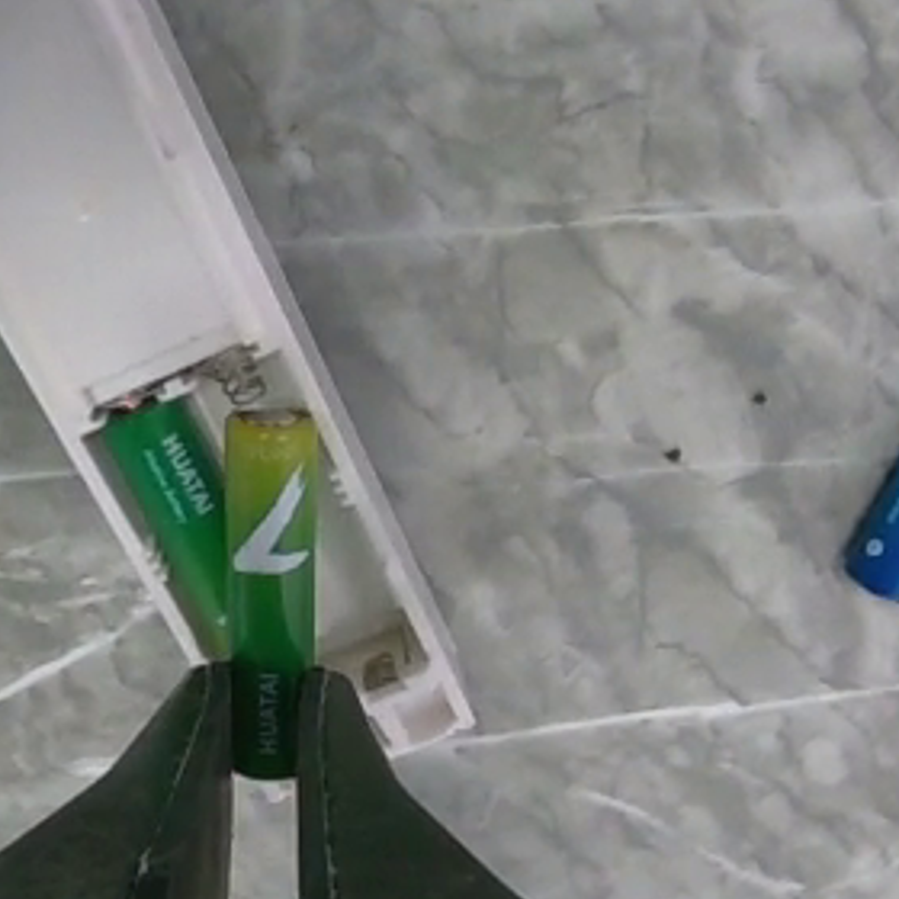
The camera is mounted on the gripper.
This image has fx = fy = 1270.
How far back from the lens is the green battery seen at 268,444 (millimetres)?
Maybe 136 millimetres.
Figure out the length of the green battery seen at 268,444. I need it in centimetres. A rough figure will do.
Best guess, 4 centimetres.
